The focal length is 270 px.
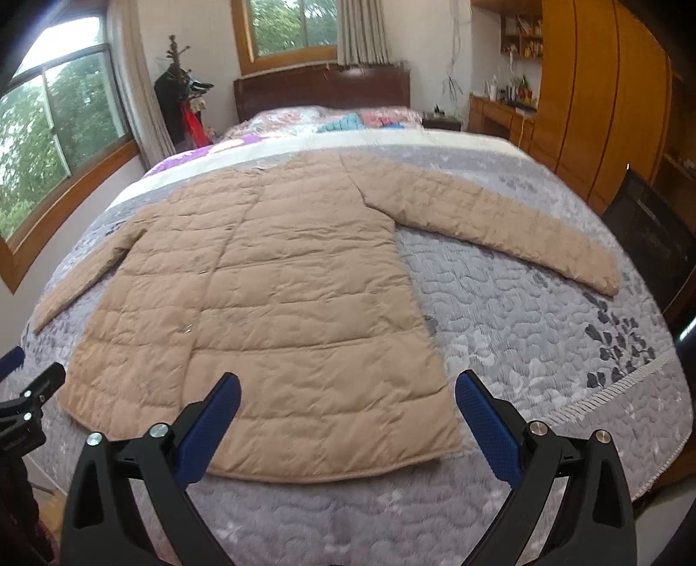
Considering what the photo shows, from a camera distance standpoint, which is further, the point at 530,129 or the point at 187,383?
the point at 530,129

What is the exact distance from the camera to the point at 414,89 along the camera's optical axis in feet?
6.97

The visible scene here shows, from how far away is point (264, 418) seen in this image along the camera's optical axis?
0.629ft

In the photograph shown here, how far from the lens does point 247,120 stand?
7.339 ft

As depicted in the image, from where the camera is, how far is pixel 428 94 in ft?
7.06

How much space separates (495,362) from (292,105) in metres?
2.91

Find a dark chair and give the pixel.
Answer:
(653, 244)

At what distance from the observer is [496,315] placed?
26.0 centimetres

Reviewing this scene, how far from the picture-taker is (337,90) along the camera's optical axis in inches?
82.42

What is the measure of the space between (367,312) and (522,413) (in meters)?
0.18

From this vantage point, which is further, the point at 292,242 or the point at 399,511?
the point at 292,242

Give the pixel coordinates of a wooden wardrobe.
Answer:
(600, 96)

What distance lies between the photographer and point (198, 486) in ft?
0.54

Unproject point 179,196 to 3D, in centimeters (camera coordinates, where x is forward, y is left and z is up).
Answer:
(47.2, 37.0, 22.1)

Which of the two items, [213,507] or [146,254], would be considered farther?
[146,254]

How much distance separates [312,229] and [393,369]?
214 mm

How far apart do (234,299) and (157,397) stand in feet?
0.45

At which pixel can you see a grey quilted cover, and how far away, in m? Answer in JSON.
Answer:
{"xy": [522, 314], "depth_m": 0.257}

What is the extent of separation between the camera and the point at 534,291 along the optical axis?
0.28 metres

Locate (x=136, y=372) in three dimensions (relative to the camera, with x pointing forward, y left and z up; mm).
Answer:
(213, 229, -82)
